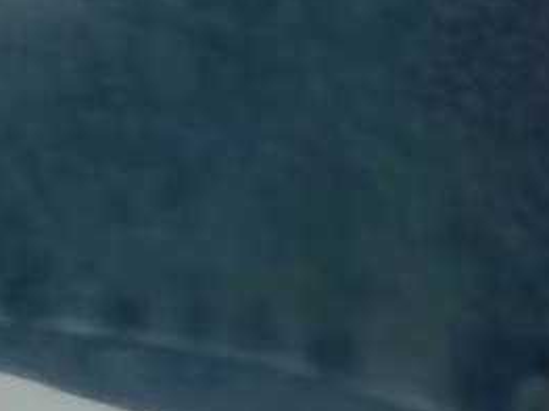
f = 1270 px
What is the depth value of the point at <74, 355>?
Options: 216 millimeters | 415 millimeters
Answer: 216 millimeters
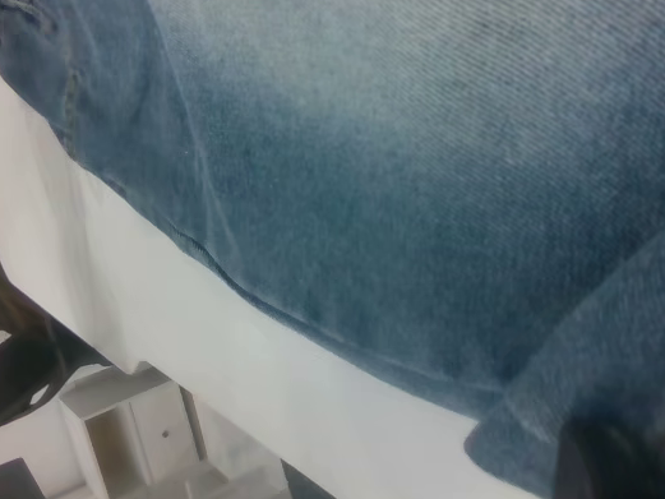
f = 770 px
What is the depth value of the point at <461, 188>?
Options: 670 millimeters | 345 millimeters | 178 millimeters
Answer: 178 millimeters
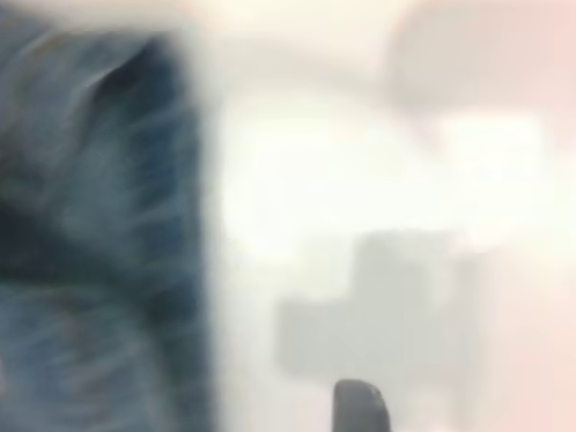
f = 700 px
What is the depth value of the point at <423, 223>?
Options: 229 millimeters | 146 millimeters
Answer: 229 millimeters
